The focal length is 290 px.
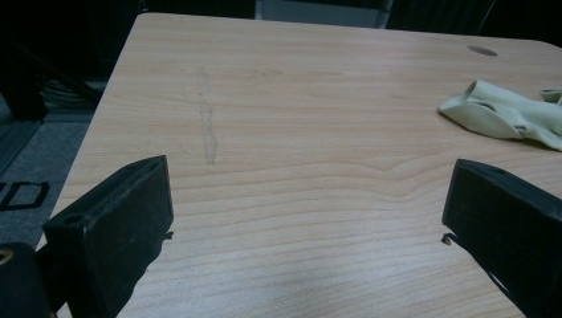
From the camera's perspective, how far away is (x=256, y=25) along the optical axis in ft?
1.462

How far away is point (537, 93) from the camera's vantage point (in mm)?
371

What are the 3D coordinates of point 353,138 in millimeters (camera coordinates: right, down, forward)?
(58, -17, 233)

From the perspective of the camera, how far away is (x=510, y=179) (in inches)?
2.94

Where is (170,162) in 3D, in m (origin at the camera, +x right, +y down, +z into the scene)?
(-0.072, 0.002, 0.187)

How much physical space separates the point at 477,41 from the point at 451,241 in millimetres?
552

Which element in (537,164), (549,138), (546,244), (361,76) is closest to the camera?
(546,244)

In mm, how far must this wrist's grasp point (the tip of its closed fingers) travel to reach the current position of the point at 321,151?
104

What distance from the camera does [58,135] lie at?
1066 mm

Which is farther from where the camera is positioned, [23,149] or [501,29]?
[501,29]

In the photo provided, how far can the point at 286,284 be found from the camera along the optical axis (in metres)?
0.132

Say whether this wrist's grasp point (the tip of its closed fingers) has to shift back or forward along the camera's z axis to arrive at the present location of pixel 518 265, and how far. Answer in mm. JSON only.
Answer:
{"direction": "back", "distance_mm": 47}

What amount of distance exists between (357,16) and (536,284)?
1.453 metres

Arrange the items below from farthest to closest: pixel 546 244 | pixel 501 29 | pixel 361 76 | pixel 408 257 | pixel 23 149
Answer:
pixel 501 29 → pixel 23 149 → pixel 361 76 → pixel 408 257 → pixel 546 244

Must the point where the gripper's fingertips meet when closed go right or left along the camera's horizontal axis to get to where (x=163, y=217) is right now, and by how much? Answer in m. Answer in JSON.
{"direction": "left", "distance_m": 0.044}

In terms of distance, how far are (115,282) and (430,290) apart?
0.451 feet

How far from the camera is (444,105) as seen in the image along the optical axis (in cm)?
28.9

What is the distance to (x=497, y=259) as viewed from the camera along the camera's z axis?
0.237 ft

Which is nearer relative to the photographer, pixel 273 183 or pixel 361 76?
pixel 273 183

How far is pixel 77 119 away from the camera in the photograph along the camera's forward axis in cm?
115.3

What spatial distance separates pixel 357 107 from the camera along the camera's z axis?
0.907 ft

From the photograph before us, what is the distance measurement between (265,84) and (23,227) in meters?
0.873

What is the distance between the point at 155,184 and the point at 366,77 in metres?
0.311

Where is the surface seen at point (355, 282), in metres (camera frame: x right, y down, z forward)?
(0.036, 0.059, 0.137)

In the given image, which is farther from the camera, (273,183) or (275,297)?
(273,183)

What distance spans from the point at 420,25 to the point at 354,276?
5.402 ft

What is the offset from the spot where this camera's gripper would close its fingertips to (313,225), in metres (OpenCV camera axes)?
(0.008, 0.030, 0.047)
